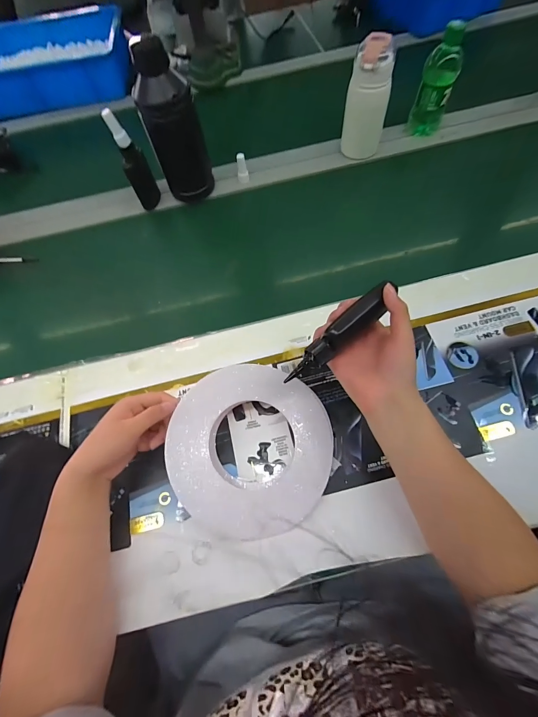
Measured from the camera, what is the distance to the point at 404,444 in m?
0.309

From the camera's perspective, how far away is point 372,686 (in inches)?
10.15

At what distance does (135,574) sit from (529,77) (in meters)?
1.404

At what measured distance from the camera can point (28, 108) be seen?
0.757m

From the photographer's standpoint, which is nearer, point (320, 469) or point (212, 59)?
point (320, 469)

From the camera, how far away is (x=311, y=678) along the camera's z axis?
27.9 centimetres

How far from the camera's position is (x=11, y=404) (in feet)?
1.514

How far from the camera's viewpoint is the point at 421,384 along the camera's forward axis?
42.8 cm

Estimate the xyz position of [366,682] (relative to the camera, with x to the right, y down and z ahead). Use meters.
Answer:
(0.081, 0.271, 0.262)

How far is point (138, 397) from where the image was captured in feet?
1.201

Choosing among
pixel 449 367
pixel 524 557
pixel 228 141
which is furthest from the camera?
pixel 228 141

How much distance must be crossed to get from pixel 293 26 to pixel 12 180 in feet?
2.817

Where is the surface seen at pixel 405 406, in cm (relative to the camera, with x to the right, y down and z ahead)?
(13.1, 4.6, 30.0)

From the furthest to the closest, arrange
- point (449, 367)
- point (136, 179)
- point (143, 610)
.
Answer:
point (136, 179)
point (449, 367)
point (143, 610)

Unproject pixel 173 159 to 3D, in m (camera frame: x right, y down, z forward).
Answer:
(-0.167, -0.349, 0.549)

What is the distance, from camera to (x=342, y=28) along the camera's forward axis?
0.867 meters

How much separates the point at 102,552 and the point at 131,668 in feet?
1.321

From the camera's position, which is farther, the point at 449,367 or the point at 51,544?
the point at 449,367

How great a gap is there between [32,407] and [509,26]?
1.422m

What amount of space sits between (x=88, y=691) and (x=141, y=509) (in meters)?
0.161

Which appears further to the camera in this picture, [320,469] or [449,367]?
[449,367]

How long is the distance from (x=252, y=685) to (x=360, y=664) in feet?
0.334

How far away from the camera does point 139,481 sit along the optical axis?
1.340 feet
